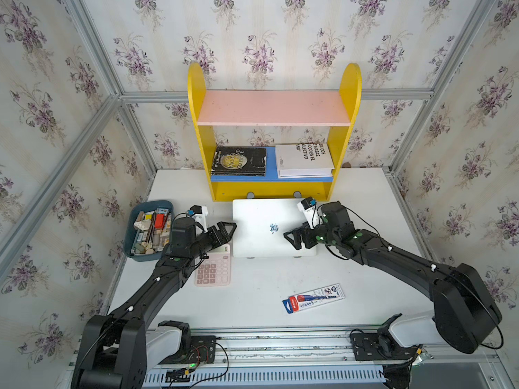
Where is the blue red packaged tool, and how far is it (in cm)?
(321, 296), 83.6 cm
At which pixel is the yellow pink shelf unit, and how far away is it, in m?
(262, 143), 1.175 m
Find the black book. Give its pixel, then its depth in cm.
(228, 160), 104.2 cm
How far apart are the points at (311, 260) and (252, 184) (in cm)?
43.1
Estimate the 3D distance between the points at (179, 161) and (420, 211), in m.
1.127
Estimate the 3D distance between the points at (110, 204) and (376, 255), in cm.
91.1
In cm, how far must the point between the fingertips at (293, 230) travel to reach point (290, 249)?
7.8
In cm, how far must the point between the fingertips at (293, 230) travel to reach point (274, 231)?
8.8
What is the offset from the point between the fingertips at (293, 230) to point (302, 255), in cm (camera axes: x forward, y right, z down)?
7.8, 4.1, 10.6
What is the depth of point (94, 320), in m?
0.424
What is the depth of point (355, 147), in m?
1.202
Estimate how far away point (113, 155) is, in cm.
94.8
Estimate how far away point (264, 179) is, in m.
0.994
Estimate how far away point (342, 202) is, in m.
1.108
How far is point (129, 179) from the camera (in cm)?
107.9
